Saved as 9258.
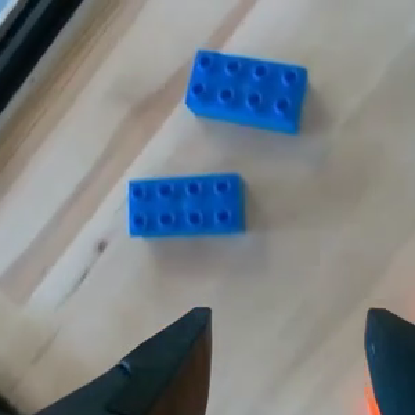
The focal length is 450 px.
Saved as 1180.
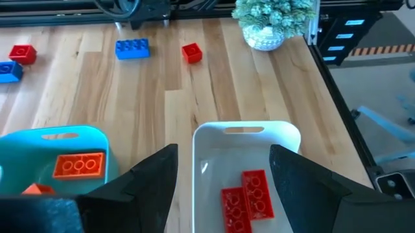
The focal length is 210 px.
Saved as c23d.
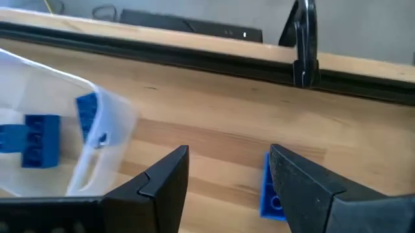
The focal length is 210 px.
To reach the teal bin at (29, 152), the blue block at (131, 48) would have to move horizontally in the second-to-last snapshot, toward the left.
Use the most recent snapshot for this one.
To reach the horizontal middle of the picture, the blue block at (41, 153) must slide right.
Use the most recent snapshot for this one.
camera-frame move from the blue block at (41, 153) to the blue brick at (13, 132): 26 millimetres left, 25 millimetres up and 6 millimetres back
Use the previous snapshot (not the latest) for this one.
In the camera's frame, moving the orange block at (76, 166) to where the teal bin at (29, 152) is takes 55 millimetres left, 21 millimetres up and 14 millimetres back.
